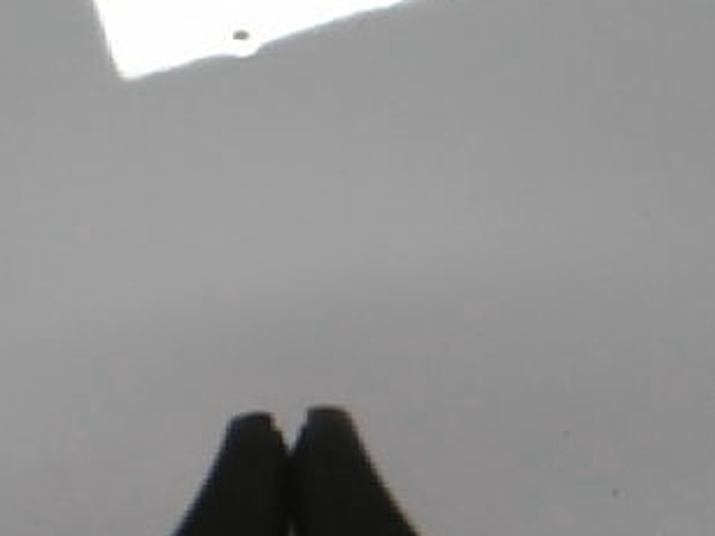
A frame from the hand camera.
In this image, which is closer: pixel x=52, y=462 or pixel x=234, y=476?

Pixel x=234, y=476

Measure how far pixel x=452, y=346 and pixel x=52, y=462 are from each other. [m]

0.079 m

What's the straight distance from pixel x=415, y=101 over to pixel x=657, y=220? [m]

0.051 m

What is the depth value of pixel x=657, y=220? [m]

0.218 m

